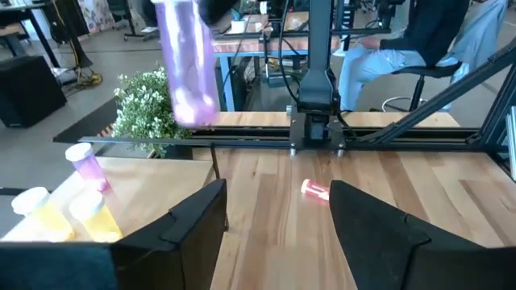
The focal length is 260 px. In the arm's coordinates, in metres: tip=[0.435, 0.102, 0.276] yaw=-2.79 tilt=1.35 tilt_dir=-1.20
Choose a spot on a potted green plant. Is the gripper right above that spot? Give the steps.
Potted green plant: pixel (149, 105)
Spot straight below the gripper: below the image
Gap right in the image ≈ -0.214 m
Gap up in the image ≈ 0.345 m
Image right, in the arm's axes = (cos(yaw), sin(yaw)) = (cos(-2.79), sin(-2.79)) = (-0.939, -0.344)
Image up, in the arm's axes = (-sin(yaw), cos(yaw)) = (0.344, -0.939)
Move = gap right × image right + gap up × image up = -0.214 × (-0.939, -0.344) + 0.345 × (0.344, -0.939) = (0.320, -0.250) m
Target = tip + move = (0.435, 0.102) + (0.320, -0.250) = (0.755, -0.148) m
Length of the move = √(0.320² + (-0.250)²) = 0.406 m
Lined up (within 0.02 m)? 0.406 ≥ 0.02, so no
